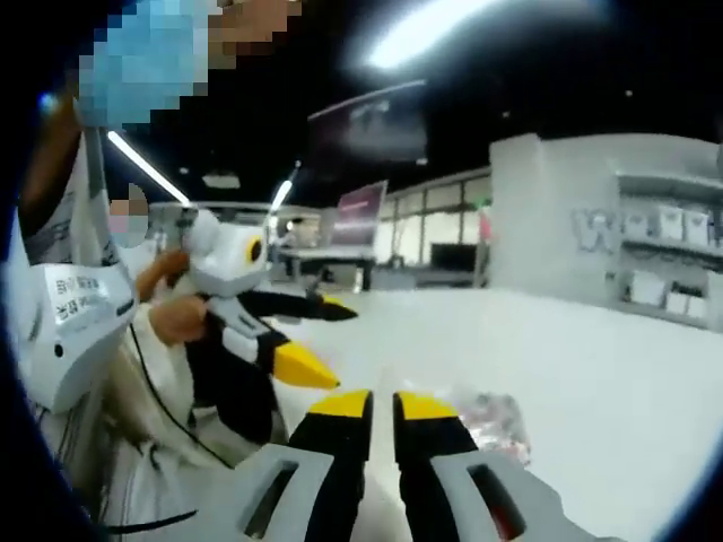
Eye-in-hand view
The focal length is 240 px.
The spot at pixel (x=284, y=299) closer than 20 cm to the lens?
No.
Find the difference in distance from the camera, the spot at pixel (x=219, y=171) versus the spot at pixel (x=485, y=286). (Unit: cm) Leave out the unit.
85.1
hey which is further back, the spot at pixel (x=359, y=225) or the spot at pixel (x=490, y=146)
spot at pixel (x=490, y=146)
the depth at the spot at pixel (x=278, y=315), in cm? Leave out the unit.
26.2
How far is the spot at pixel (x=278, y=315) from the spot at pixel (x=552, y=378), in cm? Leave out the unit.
34.7
